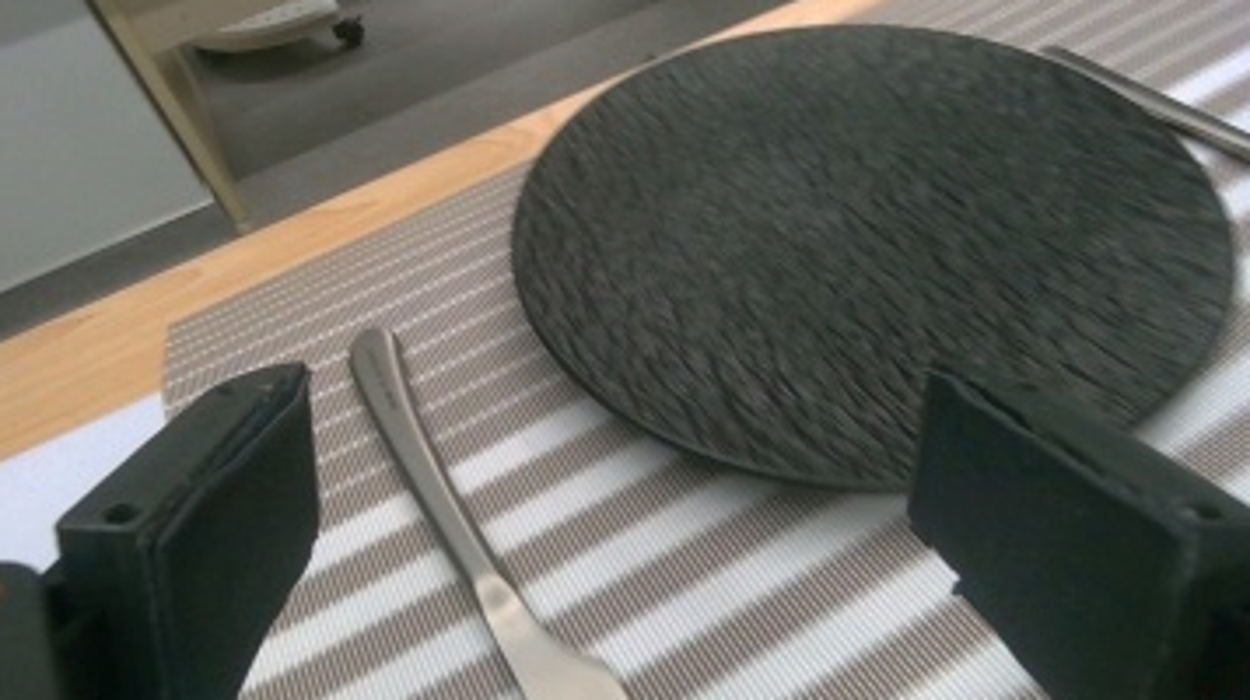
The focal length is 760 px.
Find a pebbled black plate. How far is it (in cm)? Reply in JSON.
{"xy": [842, 204], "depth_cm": 25.8}
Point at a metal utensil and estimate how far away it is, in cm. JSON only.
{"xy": [1237, 145], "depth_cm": 25.5}
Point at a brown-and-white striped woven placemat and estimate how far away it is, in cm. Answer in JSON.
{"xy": [751, 593], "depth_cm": 18.9}
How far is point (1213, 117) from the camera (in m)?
0.267
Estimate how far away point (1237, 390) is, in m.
0.201
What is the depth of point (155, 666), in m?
0.065
